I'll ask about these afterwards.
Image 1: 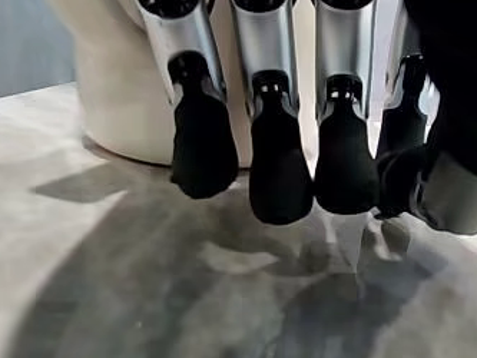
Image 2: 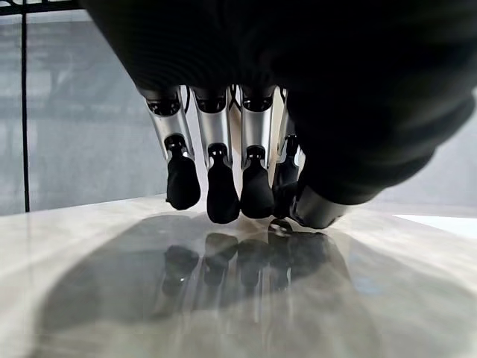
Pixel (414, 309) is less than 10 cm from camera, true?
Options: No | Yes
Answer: Yes
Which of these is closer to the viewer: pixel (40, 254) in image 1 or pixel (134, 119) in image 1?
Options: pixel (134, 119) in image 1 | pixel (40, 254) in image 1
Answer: pixel (40, 254) in image 1
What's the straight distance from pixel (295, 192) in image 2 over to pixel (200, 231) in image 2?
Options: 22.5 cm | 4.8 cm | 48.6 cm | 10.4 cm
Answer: 4.8 cm
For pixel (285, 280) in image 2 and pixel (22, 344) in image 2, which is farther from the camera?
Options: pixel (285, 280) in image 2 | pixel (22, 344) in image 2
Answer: pixel (285, 280) in image 2
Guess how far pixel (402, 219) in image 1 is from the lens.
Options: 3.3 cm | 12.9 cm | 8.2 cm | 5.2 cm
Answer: 12.9 cm
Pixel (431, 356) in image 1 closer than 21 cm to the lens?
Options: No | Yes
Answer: Yes
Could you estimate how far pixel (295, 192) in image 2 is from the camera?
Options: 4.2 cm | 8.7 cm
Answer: 8.7 cm
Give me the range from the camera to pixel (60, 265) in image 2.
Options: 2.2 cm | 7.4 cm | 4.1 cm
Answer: 7.4 cm
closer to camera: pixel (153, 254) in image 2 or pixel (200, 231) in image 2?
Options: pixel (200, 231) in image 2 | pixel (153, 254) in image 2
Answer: pixel (153, 254) in image 2
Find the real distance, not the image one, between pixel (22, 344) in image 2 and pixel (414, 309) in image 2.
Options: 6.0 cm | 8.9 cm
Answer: 8.9 cm
